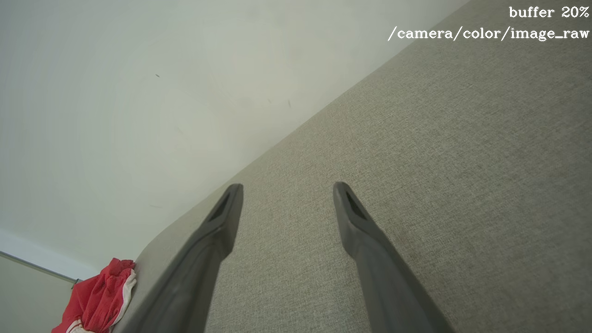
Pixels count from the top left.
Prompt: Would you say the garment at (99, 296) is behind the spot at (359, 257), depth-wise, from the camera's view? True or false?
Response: True

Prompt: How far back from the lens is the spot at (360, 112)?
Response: 11.3 in

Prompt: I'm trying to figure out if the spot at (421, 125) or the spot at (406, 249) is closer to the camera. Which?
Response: The spot at (406, 249)

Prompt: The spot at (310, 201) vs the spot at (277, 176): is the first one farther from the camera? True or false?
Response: False

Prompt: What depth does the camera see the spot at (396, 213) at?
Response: 6.8 in

